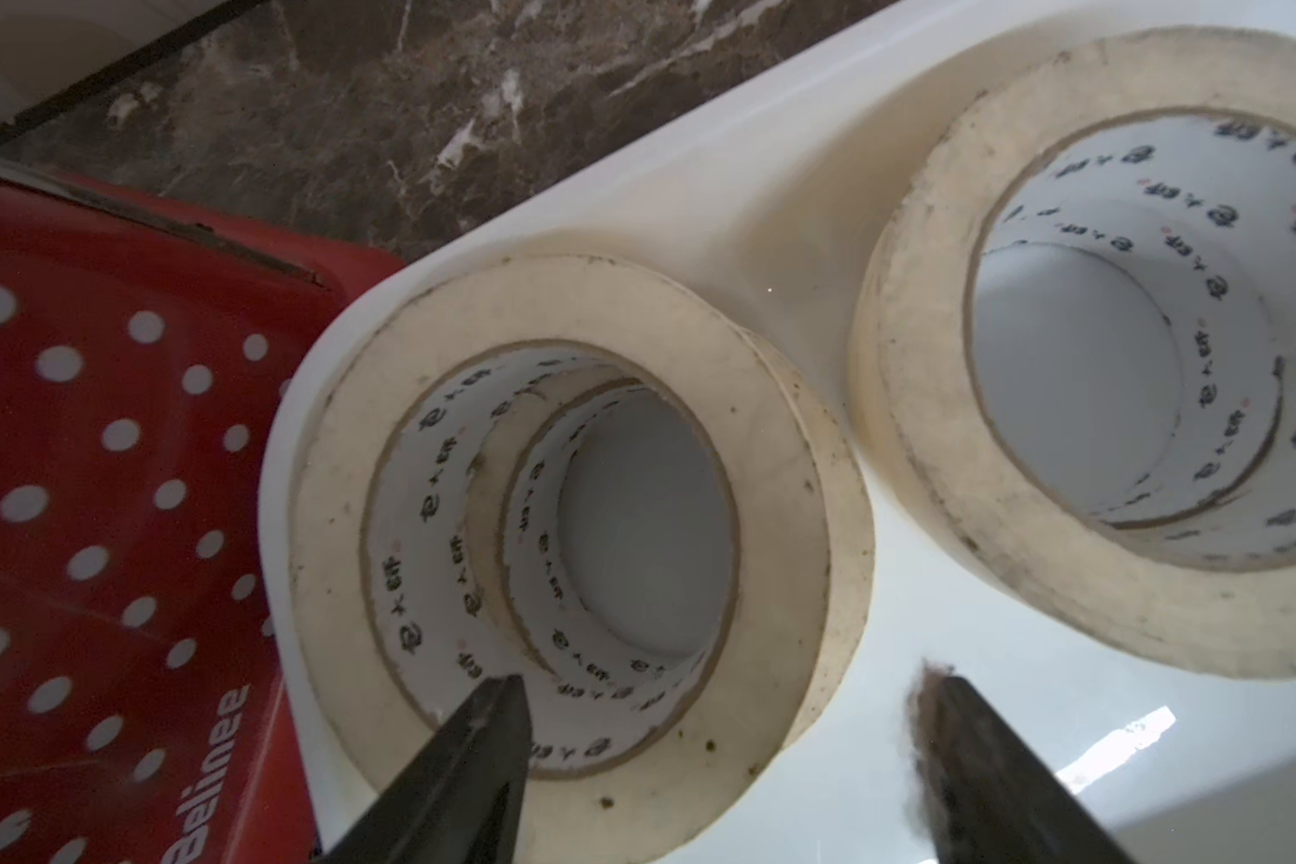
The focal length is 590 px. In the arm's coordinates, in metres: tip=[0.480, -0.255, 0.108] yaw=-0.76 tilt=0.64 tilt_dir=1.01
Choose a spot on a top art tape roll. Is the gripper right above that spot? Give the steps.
Top art tape roll: at (1206, 359)
Going straight down, the gripper lands at: (734, 673)
Error right in the image ≈ 0.122 m
Error up in the image ≈ 0.062 m
Image right, in the arm's axes = (cos(yaw), sin(yaw)) = (cos(-0.76), sin(-0.76)) = (0.725, -0.689)
Image up, in the arm's axes = (-sin(yaw), cos(yaw)) = (0.689, 0.725)
Move = error right · image right + error up · image up = 0.122 · (0.725, -0.689) + 0.062 · (0.689, 0.725) = (0.131, -0.039) m
Target = tip + move = (0.480, -0.255) + (0.131, -0.039) = (0.611, -0.294) m
Length of the move = √(0.131² + (-0.039)²) = 0.137 m
Lined up (within 0.02 m)? 0.137 ≥ 0.02, so no
